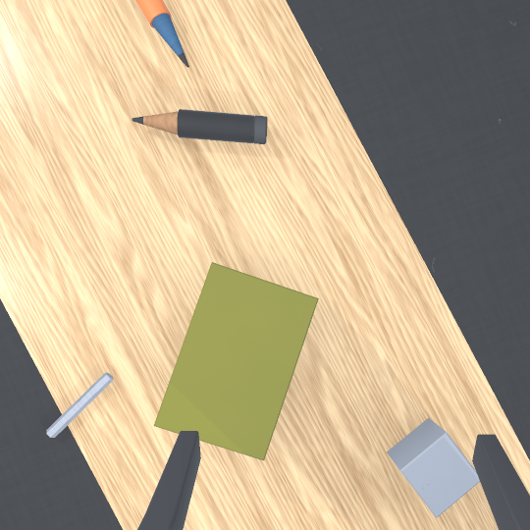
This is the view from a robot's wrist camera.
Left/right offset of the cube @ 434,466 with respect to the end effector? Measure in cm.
Something like 7.0 cm right.
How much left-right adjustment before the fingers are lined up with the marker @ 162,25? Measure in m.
Should be 0.104 m left.
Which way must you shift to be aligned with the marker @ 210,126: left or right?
For the marker @ 210,126, it's left.
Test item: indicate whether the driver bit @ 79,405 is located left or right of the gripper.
Left, no doubt.
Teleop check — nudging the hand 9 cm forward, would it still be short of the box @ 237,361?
yes
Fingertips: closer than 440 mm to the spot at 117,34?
yes
